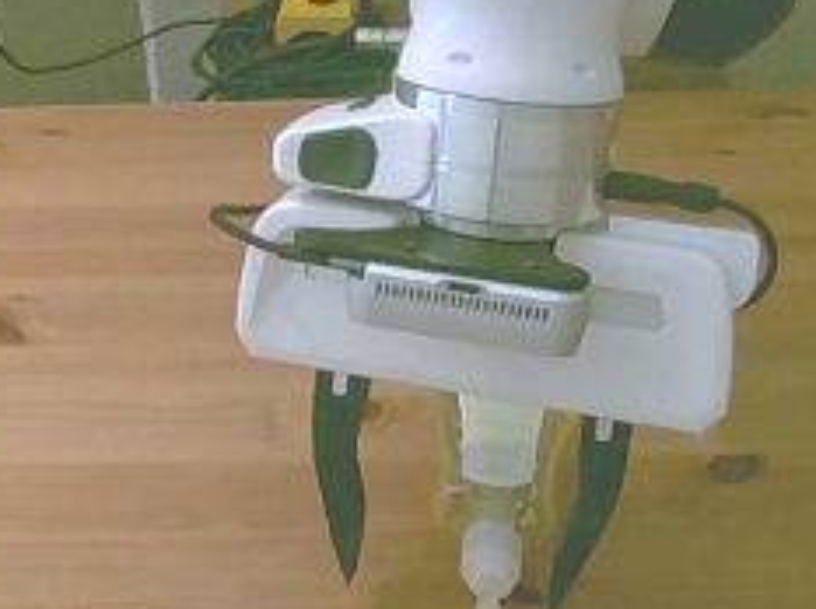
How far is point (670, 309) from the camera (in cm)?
52.2
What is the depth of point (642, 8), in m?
0.571
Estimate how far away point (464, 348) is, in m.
0.548
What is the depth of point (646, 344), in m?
0.527
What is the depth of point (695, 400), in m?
0.527
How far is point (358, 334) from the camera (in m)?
0.559
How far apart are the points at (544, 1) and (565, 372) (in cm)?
14.9
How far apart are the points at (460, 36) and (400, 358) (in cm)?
13.7
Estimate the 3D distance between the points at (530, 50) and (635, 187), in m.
0.076
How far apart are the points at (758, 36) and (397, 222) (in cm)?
18.1
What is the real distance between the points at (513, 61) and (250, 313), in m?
0.156
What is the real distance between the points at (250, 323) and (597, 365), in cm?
14.1
